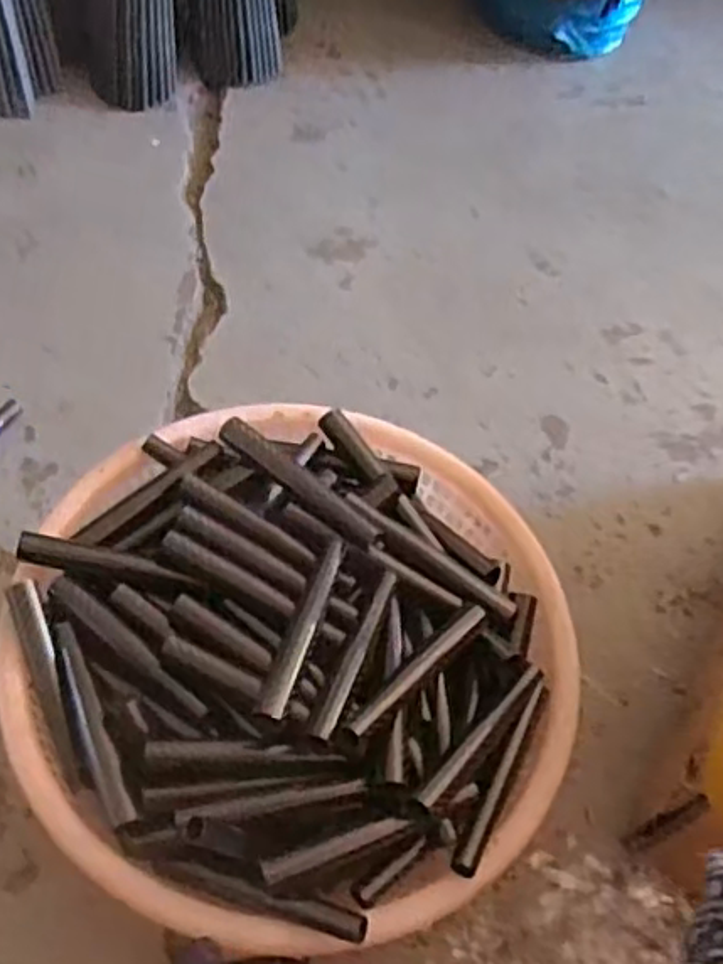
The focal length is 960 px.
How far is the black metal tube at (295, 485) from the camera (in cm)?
70.7
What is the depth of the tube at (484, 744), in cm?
64.0
